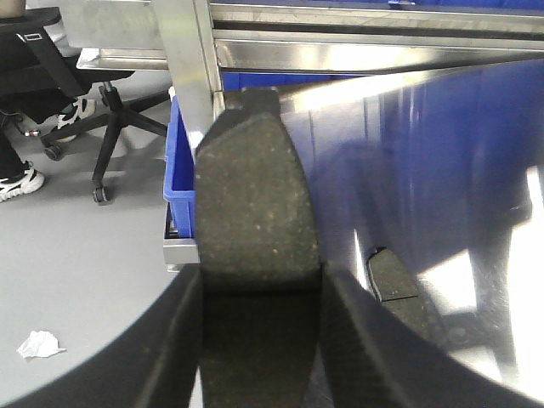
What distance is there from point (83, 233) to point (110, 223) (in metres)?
0.09

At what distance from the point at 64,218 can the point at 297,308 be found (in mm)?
1516

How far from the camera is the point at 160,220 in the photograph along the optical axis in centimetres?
142.8

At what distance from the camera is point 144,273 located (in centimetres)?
129.8

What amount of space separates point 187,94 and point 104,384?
0.54m

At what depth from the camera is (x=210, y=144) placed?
0.11 metres

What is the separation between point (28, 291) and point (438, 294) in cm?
128.2

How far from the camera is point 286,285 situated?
0.379 feet

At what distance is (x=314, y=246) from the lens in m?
0.11

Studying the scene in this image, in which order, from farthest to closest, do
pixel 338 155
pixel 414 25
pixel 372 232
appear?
pixel 414 25 > pixel 338 155 > pixel 372 232

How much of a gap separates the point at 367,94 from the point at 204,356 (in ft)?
1.59

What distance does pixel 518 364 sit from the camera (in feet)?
1.02

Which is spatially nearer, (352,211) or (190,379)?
(190,379)

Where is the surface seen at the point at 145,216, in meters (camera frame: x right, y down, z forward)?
(-0.403, 0.106, 1.446)

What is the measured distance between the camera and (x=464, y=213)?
0.41 meters

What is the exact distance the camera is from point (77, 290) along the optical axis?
127.2 centimetres

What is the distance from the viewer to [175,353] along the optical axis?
0.275 feet

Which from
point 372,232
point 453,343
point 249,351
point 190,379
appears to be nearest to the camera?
point 190,379

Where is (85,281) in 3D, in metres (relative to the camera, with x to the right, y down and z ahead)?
(-0.542, 0.294, 1.291)

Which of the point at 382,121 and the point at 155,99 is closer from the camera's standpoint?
the point at 382,121

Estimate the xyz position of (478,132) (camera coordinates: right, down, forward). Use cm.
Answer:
(24.9, -6.2, 48.8)

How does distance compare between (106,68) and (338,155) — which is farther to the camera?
(106,68)

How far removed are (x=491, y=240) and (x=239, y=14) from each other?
1.320 feet
